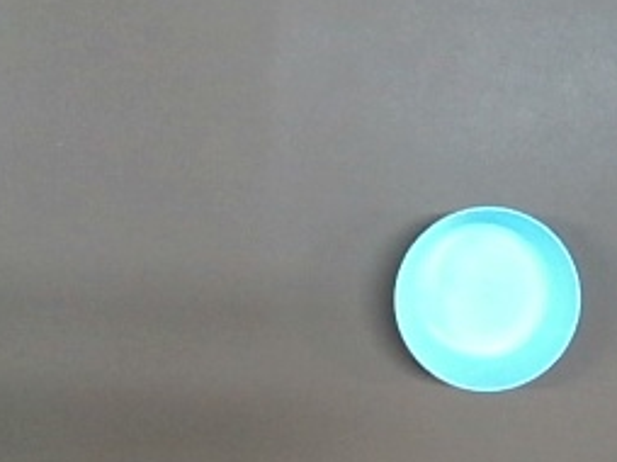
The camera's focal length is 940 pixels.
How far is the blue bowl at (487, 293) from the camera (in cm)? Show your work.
Actual size ≈ 12.2 cm
Edges: (394, 299), (579, 299)
Size in pixels = 579 - 394 = 185 px
Depth = focal length × actual size / size in pixels = 940 × 12.2 / 185 = 62.0 cm
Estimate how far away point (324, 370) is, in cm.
65.7
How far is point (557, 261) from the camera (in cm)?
62.3
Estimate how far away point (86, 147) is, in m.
0.645
